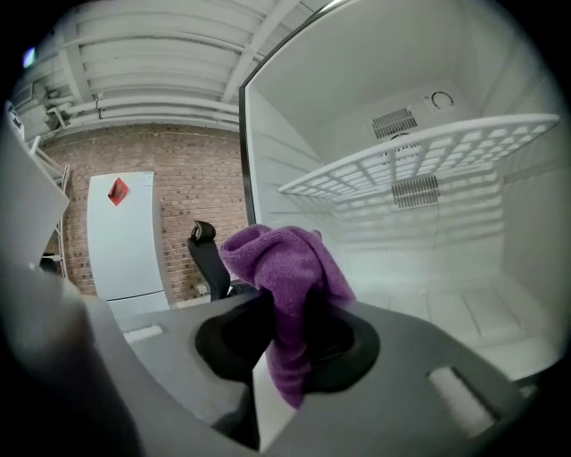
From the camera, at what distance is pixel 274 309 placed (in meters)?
0.09

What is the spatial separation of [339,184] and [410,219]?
16.0 cm

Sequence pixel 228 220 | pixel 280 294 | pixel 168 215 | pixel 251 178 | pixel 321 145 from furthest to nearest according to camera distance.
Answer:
pixel 228 220 → pixel 168 215 → pixel 321 145 → pixel 251 178 → pixel 280 294

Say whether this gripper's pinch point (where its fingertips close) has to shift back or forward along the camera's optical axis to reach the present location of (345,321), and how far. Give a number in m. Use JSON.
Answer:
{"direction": "back", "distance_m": 0.048}

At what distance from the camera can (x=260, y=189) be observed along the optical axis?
0.16m

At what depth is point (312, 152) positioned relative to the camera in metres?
0.27

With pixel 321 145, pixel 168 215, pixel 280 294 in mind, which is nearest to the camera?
pixel 280 294

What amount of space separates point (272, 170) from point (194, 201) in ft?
4.92

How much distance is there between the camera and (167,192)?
1096 millimetres

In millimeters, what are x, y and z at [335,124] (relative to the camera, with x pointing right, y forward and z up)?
(111, 260, 238)

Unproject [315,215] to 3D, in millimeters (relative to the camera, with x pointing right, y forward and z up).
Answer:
(50, 244, 20)

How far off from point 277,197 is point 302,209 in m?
0.06

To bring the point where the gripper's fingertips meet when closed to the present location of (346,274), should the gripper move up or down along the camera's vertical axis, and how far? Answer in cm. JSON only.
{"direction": "down", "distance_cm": 5.9}

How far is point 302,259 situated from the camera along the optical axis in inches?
3.64

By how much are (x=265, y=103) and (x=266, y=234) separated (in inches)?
8.51

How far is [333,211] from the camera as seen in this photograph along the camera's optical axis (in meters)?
0.30

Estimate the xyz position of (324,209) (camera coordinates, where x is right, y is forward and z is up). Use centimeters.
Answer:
(7.4, 27.0, 3.5)

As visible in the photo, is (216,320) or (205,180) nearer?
(216,320)

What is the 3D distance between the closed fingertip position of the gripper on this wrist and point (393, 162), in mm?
179

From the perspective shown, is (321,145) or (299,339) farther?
(321,145)

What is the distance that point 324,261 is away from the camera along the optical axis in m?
0.09

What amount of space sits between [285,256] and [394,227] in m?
0.24

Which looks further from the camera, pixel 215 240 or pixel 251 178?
pixel 215 240

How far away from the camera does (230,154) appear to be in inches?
61.71

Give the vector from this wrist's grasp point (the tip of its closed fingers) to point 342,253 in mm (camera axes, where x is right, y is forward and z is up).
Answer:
(131, 189, -9)

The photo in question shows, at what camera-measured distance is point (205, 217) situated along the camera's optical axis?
4.401ft

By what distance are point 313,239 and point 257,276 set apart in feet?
0.17
